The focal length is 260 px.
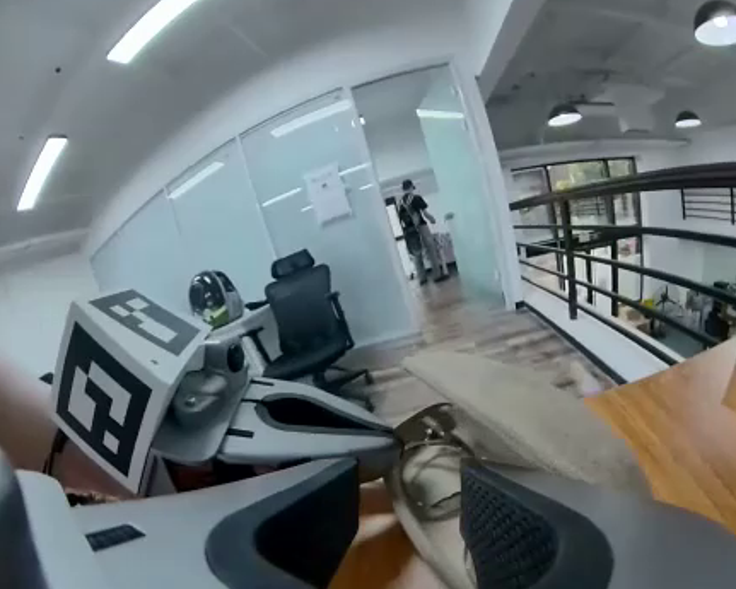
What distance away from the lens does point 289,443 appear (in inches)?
5.06

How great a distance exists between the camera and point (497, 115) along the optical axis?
3.837 metres

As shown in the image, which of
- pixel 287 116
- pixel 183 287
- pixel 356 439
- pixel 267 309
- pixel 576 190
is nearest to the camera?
pixel 356 439

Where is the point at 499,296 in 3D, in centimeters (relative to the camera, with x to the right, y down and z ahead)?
(125.9, -0.7, 228.1)

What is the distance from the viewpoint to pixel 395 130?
3.668 m

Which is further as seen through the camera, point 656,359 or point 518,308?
point 518,308

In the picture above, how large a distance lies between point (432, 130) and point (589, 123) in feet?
11.658

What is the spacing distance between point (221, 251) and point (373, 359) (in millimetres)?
1896

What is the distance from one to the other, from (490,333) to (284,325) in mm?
1595

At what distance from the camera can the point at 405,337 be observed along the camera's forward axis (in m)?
2.434

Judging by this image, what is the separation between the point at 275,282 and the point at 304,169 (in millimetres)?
1053

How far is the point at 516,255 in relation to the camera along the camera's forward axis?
2091 mm

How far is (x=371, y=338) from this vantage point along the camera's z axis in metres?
2.520

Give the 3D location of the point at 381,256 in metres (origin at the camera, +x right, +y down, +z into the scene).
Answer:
(0.118, -0.338, 2.327)

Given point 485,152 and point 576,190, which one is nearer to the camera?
point 576,190

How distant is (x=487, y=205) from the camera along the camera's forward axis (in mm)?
2074

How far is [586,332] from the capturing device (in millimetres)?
1286

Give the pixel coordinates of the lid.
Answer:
[531, 405]
